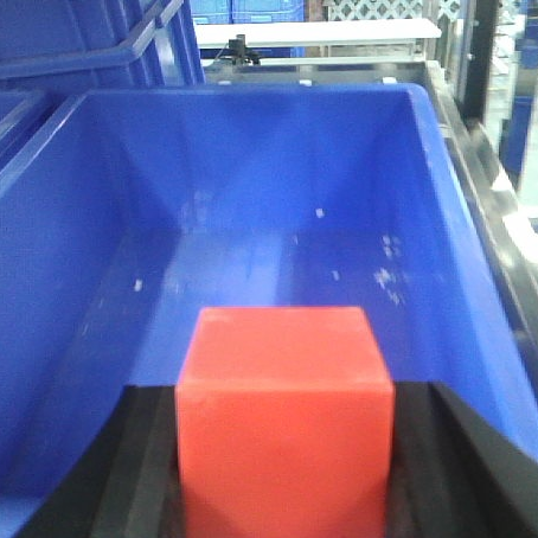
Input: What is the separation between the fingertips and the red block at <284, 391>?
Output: Roughly 32 millimeters.
